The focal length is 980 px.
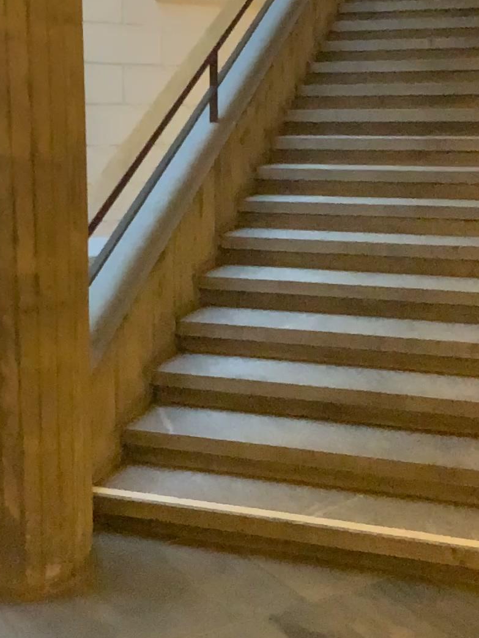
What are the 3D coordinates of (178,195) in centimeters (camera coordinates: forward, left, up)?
(450, 28, 57)

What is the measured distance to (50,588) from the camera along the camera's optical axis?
10.3 feet

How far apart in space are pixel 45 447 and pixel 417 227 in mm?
2430

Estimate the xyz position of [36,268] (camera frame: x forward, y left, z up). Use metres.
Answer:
(2.94, 0.61, 0.15)

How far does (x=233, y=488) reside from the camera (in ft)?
12.1

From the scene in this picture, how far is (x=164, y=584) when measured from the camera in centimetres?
324

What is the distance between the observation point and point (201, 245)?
15.2 feet

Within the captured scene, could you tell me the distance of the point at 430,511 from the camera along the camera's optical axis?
11.4ft

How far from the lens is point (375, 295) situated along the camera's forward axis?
176 inches

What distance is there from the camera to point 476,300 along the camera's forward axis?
4.39 m

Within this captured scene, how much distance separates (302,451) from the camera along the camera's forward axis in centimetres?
379

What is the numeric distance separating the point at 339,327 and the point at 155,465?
1.07 m

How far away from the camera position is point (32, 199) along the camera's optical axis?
2896 mm

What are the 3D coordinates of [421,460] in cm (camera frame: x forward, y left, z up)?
(369, -68, -53)
